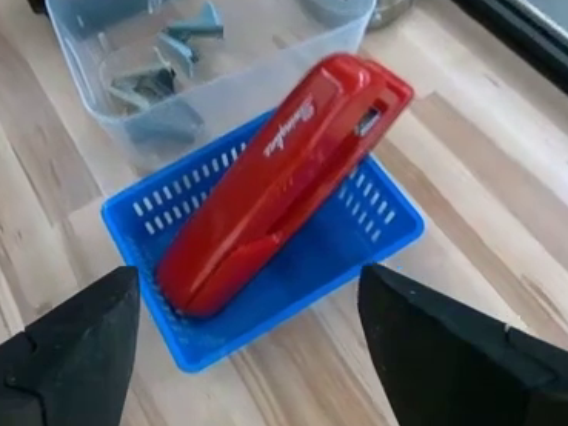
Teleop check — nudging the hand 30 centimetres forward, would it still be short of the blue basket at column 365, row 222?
Nope

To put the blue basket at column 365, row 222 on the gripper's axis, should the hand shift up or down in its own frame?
Down

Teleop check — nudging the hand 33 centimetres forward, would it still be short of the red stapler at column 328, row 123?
Nope

